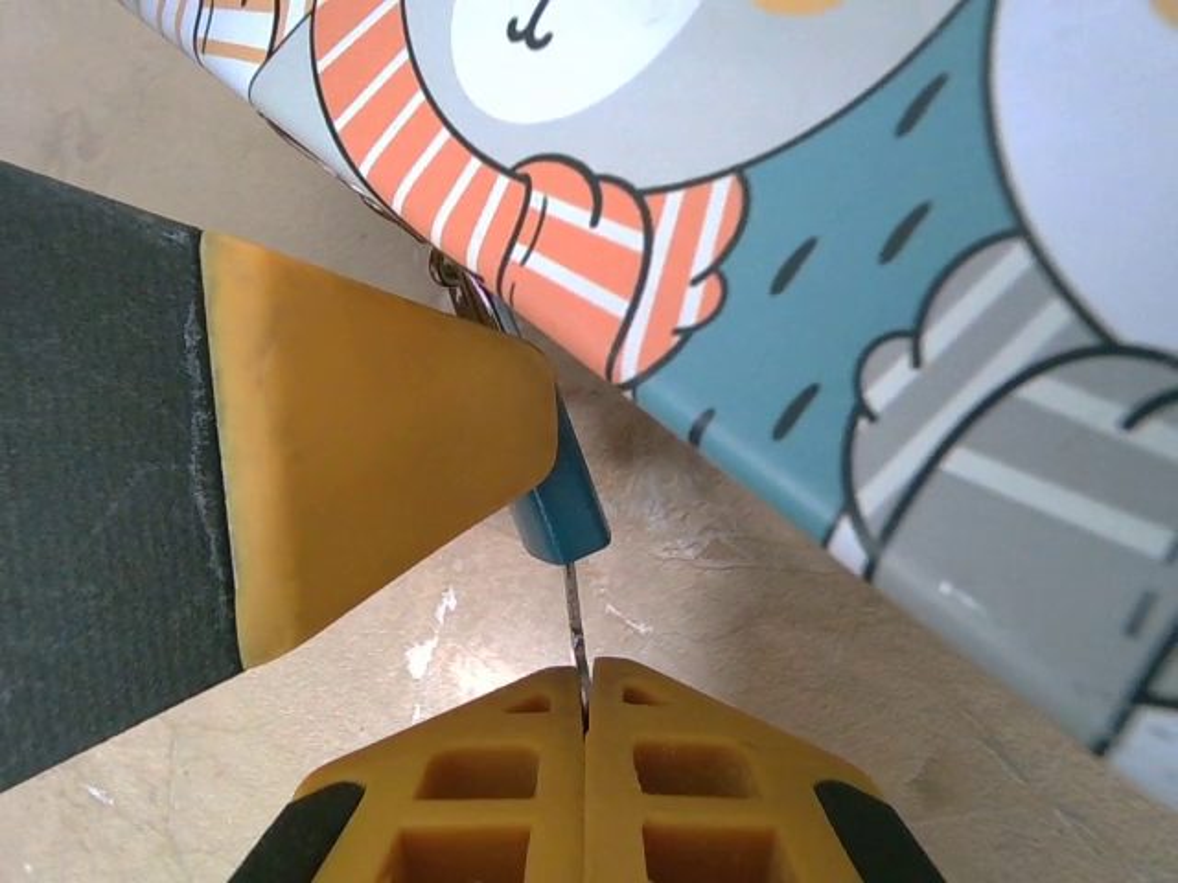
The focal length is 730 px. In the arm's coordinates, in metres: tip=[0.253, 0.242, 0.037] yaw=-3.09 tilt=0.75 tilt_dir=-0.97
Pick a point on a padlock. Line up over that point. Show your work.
Padlock: at (560, 519)
Where the gripper would land: (661, 669)
Offset right in the picture ≈ 0.001 m
Offset up in the picture ≈ 0.022 m
Picture right, in the arm's axes = (cos(yaw), sin(yaw)) = (cos(-3.09), sin(-3.09)) = (-0.999, -0.052)
Picture up, in the arm's axes = (-sin(yaw), cos(yaw)) = (0.052, -0.999)
Move = offset right × picture right + offset up × picture up = 0.001 × (-0.999, -0.052) + 0.022 × (0.052, -0.999) = (0.000, -0.022) m
Target = tip + move = (0.253, 0.242) + (0.000, -0.022) = (0.253, 0.220) m
Distance to move = √(0.000² + (-0.022)²) = 0.022 m
Lined up before moving (within 0.02 m)? 0.022 ≥ 0.02, so no
